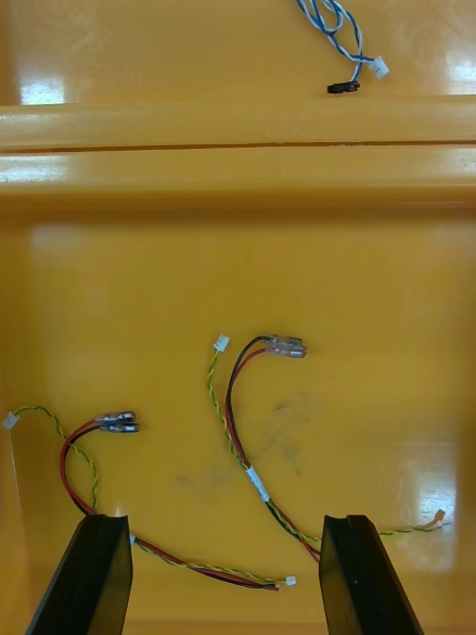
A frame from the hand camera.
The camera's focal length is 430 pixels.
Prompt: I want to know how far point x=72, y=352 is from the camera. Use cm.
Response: About 23.9 centimeters.

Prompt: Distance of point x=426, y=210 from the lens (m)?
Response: About 0.221 meters.

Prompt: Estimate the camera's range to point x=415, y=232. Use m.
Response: About 0.224 meters.

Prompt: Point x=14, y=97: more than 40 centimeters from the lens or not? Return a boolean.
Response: False

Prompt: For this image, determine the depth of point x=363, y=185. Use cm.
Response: About 15.7 centimeters.

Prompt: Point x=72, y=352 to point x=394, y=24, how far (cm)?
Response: About 23.2 centimeters.

